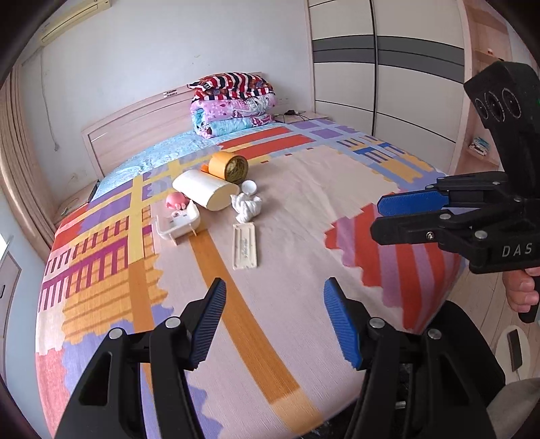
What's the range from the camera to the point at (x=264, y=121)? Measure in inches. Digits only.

60.7

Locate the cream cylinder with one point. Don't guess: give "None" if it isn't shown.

(x=205, y=193)

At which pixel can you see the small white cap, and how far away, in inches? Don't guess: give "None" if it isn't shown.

(x=249, y=186), 11.0 inches

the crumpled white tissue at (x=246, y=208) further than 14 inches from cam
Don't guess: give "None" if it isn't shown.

no

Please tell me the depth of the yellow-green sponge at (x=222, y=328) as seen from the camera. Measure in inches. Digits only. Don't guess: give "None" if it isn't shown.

None

